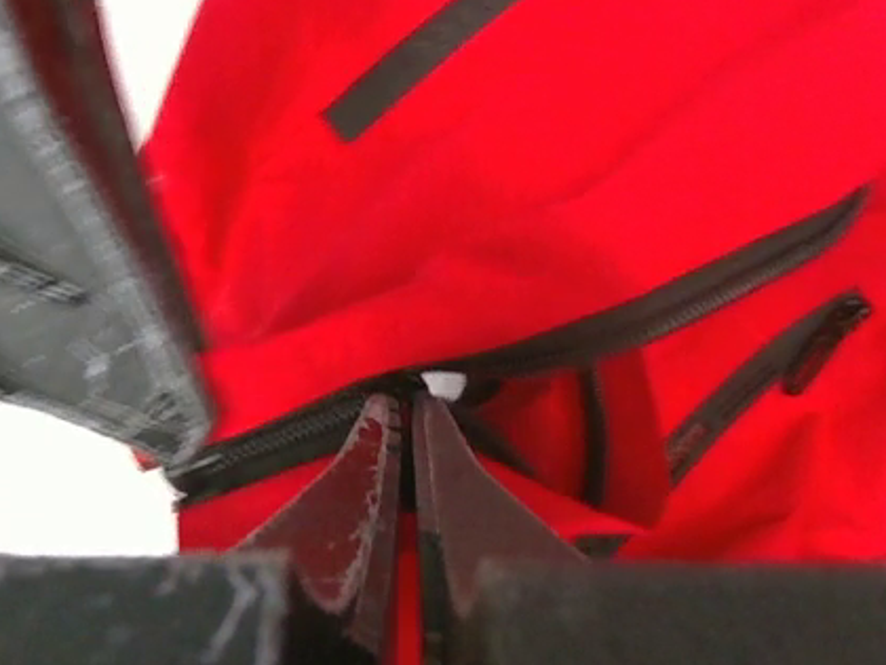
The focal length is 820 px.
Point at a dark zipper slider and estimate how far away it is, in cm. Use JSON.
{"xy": [840, 321], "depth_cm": 26.1}
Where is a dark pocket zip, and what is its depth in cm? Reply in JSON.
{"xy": [311, 435], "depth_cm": 16.3}
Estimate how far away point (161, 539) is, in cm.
29.4
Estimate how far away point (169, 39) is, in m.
0.303
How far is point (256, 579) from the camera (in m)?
0.034
